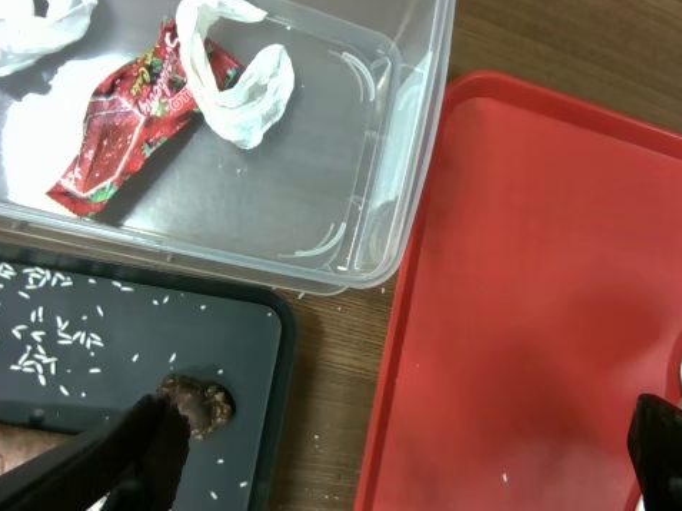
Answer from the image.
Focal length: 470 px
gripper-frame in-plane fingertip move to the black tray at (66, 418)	19.3 cm to the left, 12.5 cm down
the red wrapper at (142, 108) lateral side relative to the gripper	left
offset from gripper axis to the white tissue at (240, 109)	10.0 cm to the left, 2.8 cm up
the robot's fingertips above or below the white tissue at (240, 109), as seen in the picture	below
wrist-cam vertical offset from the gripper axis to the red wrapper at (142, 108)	3.0 cm up
